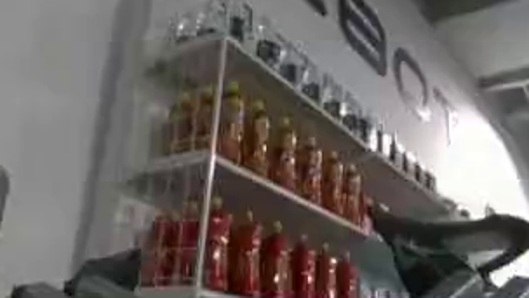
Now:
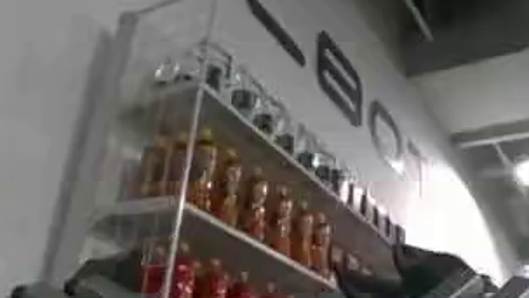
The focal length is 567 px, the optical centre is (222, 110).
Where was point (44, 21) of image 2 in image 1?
out of view
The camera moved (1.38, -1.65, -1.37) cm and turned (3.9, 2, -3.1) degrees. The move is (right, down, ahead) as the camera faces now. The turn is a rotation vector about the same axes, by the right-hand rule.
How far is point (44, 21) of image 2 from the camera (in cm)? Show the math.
In image 1: out of view, so can't triangulate
Depth ≈ 99.1 cm
